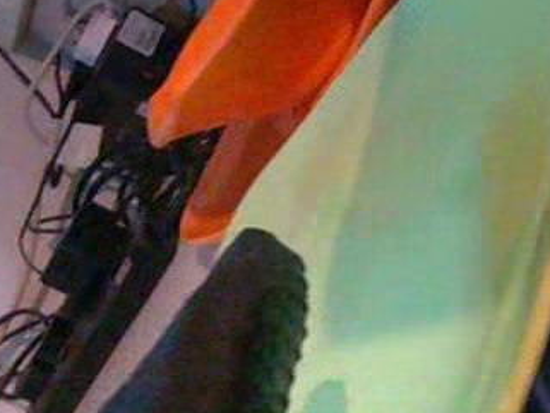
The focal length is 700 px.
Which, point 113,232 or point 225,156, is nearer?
point 225,156

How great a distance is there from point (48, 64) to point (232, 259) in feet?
2.387

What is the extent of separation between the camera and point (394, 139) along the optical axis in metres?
0.209

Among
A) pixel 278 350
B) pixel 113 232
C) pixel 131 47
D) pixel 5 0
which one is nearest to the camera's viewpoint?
pixel 278 350

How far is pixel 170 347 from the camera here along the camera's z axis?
74mm

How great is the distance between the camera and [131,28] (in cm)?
65.4

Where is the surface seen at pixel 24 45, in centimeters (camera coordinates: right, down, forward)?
(-27.3, -17.8, 80.8)

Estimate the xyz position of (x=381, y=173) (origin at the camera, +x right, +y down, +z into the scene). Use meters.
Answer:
(0.033, -0.010, 0.210)

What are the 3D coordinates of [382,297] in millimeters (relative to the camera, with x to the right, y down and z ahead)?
(28, 23, 175)

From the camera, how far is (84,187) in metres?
0.661

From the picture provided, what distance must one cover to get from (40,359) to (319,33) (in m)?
0.403

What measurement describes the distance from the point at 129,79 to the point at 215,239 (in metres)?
0.303

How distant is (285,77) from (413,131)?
135mm

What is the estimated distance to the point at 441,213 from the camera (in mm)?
162

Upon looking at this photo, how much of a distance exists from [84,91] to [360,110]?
18.75 inches

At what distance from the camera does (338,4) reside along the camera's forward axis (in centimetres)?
31.4

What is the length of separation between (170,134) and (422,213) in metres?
0.198

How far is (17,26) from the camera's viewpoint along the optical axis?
30.75 inches

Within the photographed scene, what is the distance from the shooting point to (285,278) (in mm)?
88

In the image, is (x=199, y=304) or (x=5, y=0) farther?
(x=5, y=0)

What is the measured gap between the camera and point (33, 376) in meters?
0.588

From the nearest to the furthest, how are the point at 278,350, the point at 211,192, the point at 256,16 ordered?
the point at 278,350 < the point at 256,16 < the point at 211,192

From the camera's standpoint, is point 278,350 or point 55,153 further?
point 55,153
